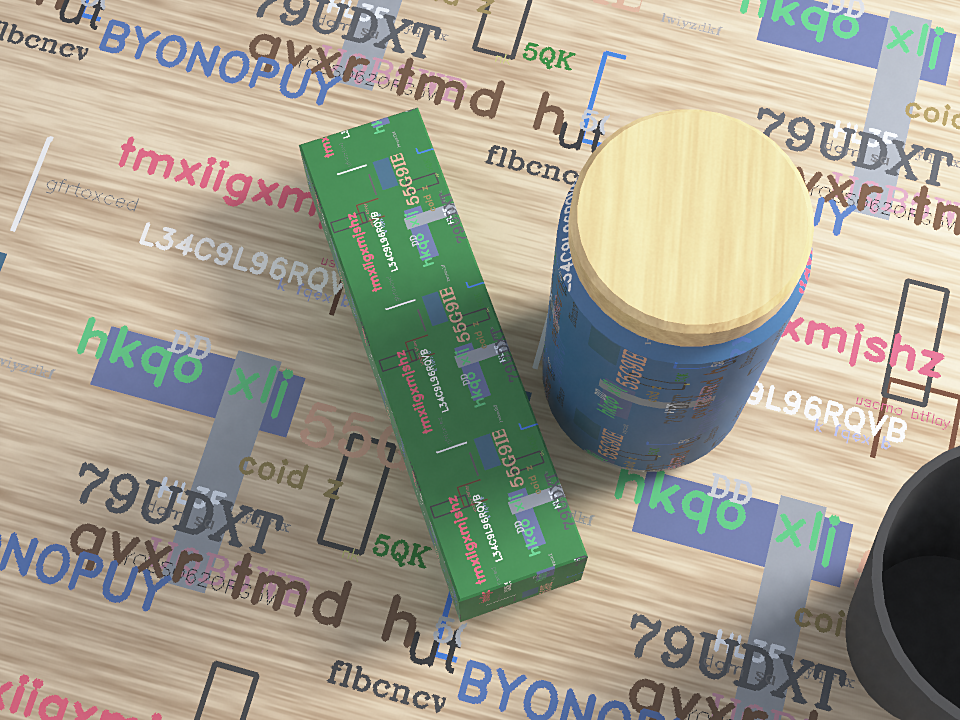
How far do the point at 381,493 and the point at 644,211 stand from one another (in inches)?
7.00

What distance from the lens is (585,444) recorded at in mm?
587

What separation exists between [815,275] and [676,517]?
4.31 inches

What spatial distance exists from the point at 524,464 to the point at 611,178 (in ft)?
0.41

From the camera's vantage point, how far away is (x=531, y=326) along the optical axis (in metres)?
0.62

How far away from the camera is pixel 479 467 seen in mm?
556

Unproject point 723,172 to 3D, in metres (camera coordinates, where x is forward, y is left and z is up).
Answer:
(0.472, -0.070, 0.054)

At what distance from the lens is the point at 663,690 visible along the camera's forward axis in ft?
1.88

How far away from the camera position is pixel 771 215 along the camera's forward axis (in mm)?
468

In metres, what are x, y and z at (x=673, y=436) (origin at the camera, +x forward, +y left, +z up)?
(0.549, -0.065, -0.026)

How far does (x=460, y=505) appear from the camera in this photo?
1.811 ft

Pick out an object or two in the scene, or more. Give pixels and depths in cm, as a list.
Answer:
- box (443, 366): 56.7 cm

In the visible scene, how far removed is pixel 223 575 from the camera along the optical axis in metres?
0.59

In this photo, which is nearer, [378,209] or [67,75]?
[378,209]

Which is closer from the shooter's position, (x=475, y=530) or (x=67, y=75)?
(x=475, y=530)

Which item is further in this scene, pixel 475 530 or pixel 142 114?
pixel 142 114

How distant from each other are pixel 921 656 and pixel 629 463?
0.399 feet

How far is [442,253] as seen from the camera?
0.58m
